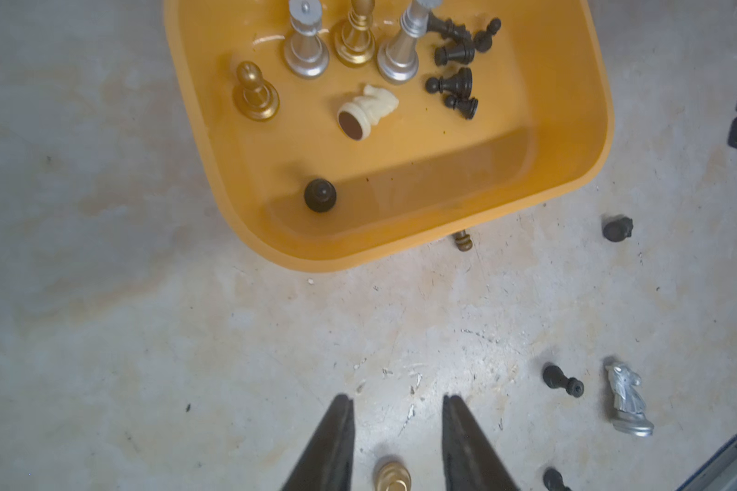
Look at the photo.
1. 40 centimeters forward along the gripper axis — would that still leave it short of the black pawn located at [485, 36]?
no
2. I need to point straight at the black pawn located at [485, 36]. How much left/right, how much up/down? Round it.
right: 8 centimeters; up: 10 centimeters
